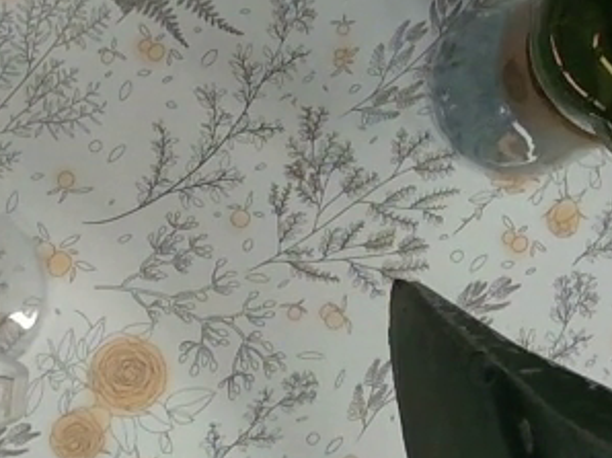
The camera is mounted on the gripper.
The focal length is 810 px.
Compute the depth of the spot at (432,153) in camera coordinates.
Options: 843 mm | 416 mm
416 mm
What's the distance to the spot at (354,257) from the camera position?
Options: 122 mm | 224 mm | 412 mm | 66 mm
412 mm
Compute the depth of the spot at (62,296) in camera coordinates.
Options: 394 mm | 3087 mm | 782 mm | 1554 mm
394 mm
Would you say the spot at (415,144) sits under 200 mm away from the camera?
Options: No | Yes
No
